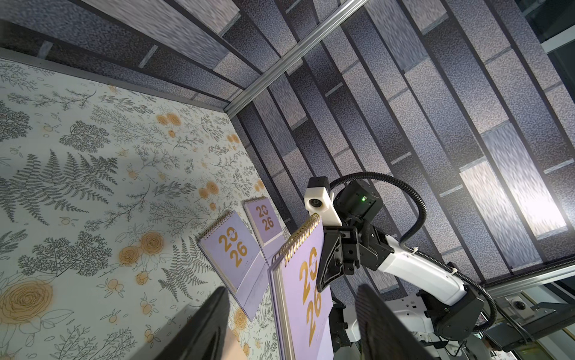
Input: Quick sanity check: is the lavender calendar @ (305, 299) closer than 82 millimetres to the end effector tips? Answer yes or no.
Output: no
